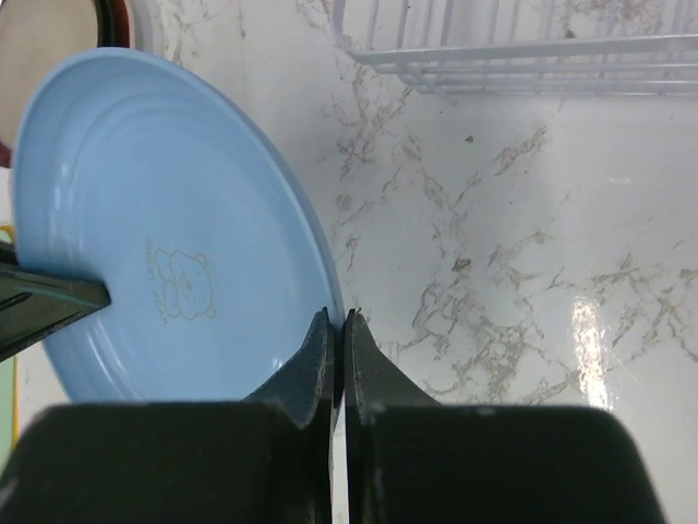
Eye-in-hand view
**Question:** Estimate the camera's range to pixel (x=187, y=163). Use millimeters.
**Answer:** 171 mm

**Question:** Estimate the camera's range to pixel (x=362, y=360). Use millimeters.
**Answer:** 99 mm

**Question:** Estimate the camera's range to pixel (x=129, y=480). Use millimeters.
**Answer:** 31 mm

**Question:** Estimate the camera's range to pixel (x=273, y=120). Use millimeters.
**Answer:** 339 mm

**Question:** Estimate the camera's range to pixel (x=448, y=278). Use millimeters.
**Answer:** 283 mm

